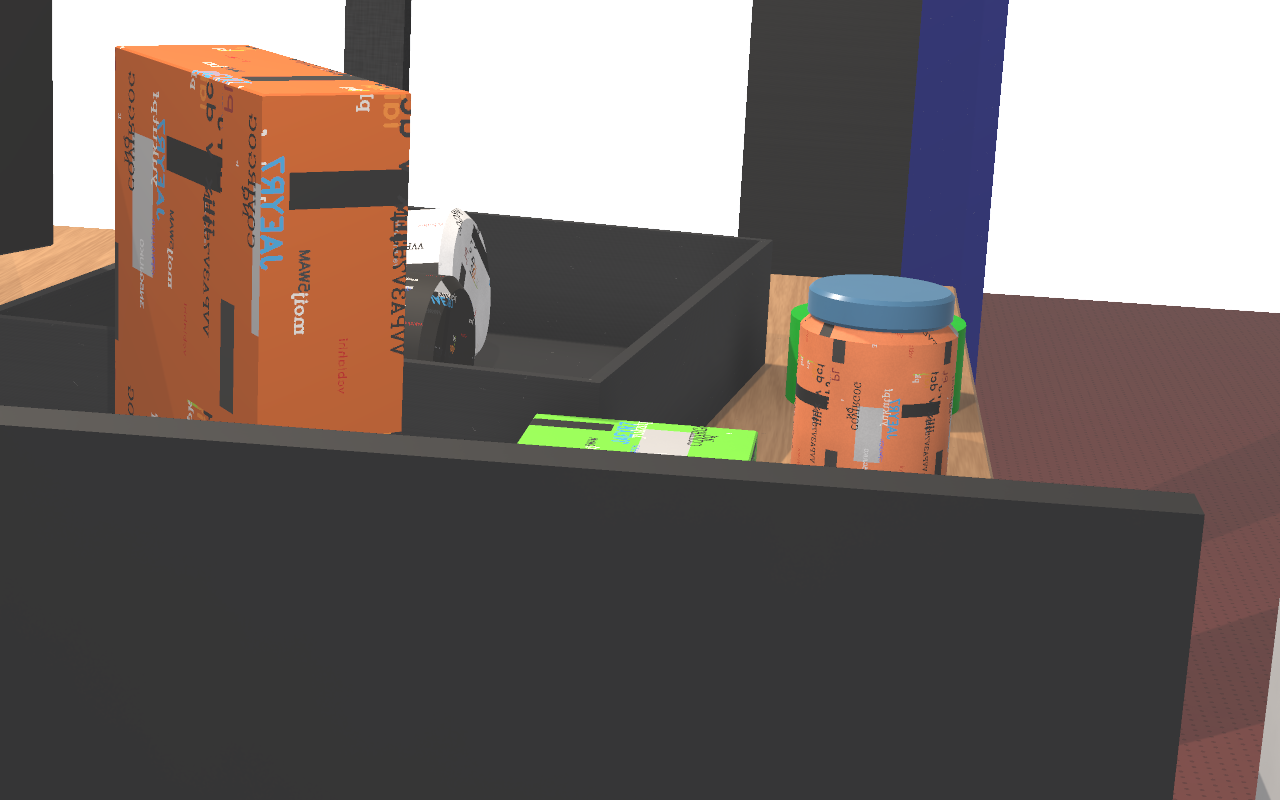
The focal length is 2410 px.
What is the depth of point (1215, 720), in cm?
300.3
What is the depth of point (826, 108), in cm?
243.8
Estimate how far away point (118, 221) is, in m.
1.037
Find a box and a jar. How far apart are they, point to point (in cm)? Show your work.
Box: at (258, 239), depth ≈ 90.0 cm
Jar: at (875, 375), depth ≈ 113.6 cm
Difference in the image plane ≈ 25.8 cm
Depth difference = 113.6 - 90.0 = 23.6 cm
Straight-line distance = √(difference in the image plane² + depth difference²) = √(25.8² + 23.6²) = 35.0 cm
